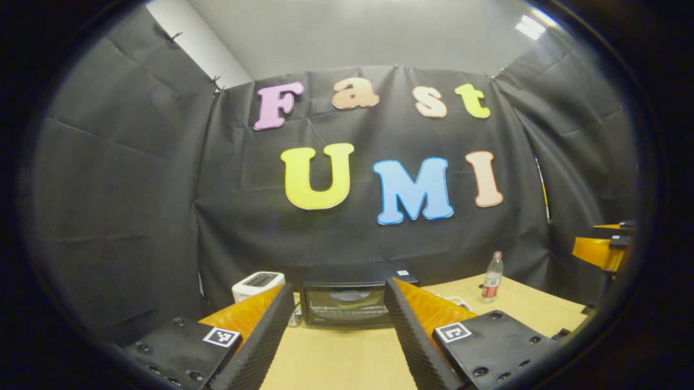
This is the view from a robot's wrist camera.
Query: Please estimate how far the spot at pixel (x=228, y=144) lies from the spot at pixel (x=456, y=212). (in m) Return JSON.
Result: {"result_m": 1.276}
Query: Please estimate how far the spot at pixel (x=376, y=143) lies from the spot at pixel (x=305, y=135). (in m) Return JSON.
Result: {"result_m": 0.367}
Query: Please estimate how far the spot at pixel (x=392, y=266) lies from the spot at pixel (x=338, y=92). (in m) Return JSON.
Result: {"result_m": 1.066}
